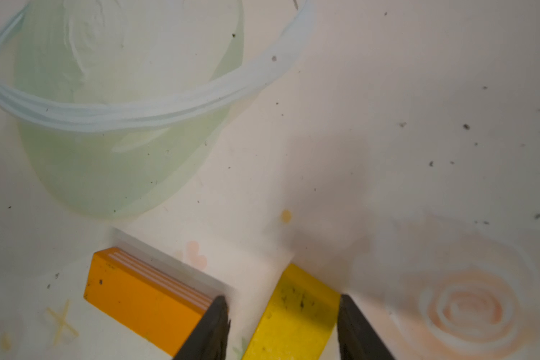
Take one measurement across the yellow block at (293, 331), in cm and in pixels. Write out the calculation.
Actual span ≈ 3.1 cm
Endpoints: (262, 316), (324, 346)
Span in the image = √((324 − 262)² + (346 − 316)²) = 69 px
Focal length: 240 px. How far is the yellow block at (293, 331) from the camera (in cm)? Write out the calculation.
Depth = focal length × actual span ÷ span in the image = 240 × 3.1 ÷ 69 = 10.8 cm
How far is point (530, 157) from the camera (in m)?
0.101
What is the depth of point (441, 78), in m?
0.110
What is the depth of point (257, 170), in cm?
13.3
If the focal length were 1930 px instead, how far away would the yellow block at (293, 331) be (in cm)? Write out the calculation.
Depth = focal length × actual span ÷ span in the image = 1930 × 3.1 ÷ 69 = 86.7 cm
